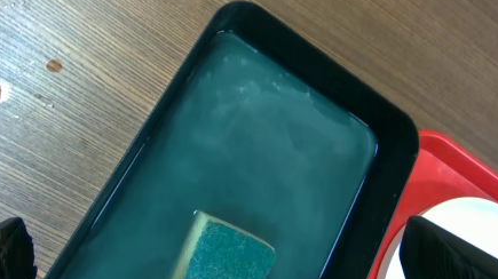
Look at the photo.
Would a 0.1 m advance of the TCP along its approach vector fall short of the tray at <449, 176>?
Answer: yes
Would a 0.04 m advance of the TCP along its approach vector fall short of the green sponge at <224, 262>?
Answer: yes
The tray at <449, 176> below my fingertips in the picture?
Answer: no
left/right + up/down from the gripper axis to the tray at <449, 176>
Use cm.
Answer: 21 cm right / 13 cm down
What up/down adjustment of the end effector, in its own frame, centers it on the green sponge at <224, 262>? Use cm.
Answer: 12 cm down
